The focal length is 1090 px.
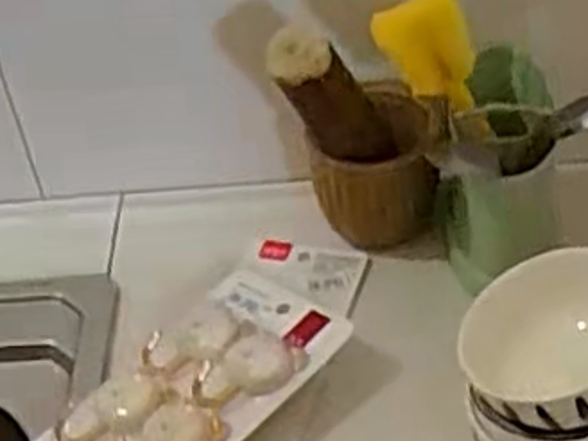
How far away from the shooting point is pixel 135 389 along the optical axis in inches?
27.52

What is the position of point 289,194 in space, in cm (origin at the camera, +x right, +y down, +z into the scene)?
(-0.3, -2.1, 88.5)

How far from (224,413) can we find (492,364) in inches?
6.55

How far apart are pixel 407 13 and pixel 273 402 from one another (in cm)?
25.0

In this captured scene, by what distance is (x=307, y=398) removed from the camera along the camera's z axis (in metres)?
0.679

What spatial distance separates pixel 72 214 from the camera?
2.911ft

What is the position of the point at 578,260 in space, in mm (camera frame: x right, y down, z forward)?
(163, 23, 616)

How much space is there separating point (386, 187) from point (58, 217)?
28.0 cm

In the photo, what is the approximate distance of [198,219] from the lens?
2.877ft

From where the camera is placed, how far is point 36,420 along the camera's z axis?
0.768 m

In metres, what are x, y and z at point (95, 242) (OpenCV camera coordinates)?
(-0.158, 0.018, 0.887)

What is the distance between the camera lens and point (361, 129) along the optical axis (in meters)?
0.720

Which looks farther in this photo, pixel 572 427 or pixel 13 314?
pixel 13 314

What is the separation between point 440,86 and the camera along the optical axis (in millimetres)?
676

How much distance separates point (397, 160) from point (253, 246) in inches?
5.69

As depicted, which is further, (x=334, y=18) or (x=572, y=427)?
(x=334, y=18)

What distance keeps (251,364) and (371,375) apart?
78 millimetres

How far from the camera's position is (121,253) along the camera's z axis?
879 mm

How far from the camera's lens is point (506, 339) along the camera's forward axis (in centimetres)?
64.1
